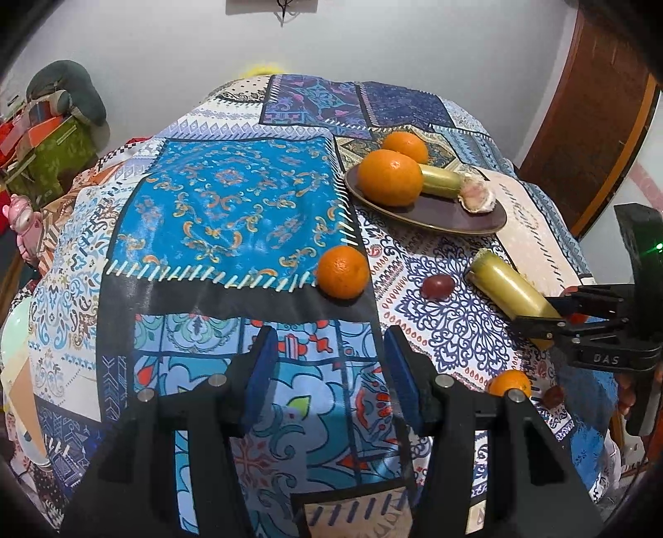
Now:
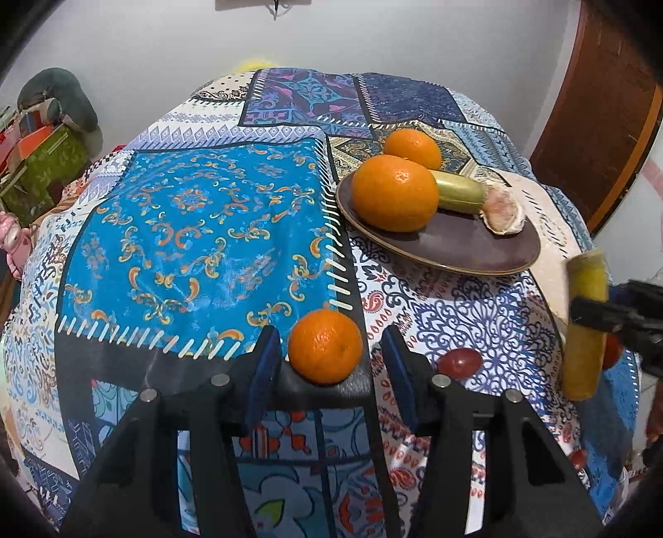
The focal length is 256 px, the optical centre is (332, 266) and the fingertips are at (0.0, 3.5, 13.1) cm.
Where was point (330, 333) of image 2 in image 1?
[348, 258]
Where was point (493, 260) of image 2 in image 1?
[467, 229]
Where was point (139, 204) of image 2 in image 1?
[187, 177]
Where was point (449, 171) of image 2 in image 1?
[435, 166]
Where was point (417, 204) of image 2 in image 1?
[406, 186]
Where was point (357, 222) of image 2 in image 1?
[362, 197]
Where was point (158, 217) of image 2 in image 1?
[205, 187]
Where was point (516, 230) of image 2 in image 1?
[487, 209]
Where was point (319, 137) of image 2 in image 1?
[328, 136]
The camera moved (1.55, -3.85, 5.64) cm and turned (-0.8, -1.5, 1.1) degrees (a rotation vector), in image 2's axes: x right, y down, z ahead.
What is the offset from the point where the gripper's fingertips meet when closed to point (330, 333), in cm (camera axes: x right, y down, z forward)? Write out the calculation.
In image 1: (348, 258)
Lens distortion: small
Without the rotation = (348, 258) rotated by (0.8, 1.5, -1.1) degrees = (355, 254)
Parallax in y = 254 - 333 = -79 px
Pixels from centre = 254 - 266 = -12 px
Depth = (focal length · move down - pixels from centre · move ahead) / parallax = (256 · (-3.85) - (-12) · 5.64) / (-79) = (-985.6 - (-67.68)) / (-79) = -917.92 / (-79) = 11.6 cm
Right of the camera = (x - centre x) · depth / focal length = (330 - 332) · 11.6 / 256 = -0.1 cm
Down from the camera = (y - centre y) · depth / focal length = (333 - 266) · 11.6 / 256 = 3.0 cm
From the fingertips = (right, down, depth) - fingertips = (-0.1, 3.0, 11.6) - (0.0, 3.5, 13.1) = (-0.1, -0.5, -1.5) cm
Between the fingers? yes
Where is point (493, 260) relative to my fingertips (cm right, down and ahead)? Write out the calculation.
In image 1: (467, 229)
Lens distortion: too large to triangulate
Depth ≈ 17.5 cm
Right of the camera ≈ 12.8 cm
Down from the camera ≈ -0.5 cm
From the fingertips = (right, down, depth) - fingertips = (12.8, -0.5, 17.5) - (0.0, 3.5, 13.1) = (12.8, -4.0, 4.4) cm
Between the fingers? no
